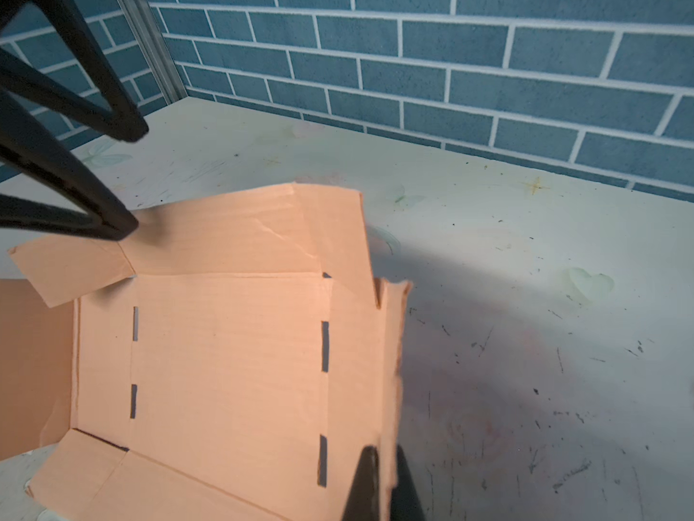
distance camera the surface at (466,144)
Measure in cm. Format: JSON Answer: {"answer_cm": 41.8}
how far away is the paper box near (229,355) from the camera in this shot
Measure in cm. Format: JSON Answer: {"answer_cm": 16.6}
Camera-wise, the surface at (594,374) or the surface at (11,43), which is closer? Format: JSON Answer: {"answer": "surface at (594,374)"}
Between the paper box near (229,355) and the surface at (319,250), how far is it (cm)? Format: JSON Answer: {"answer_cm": 7.6}
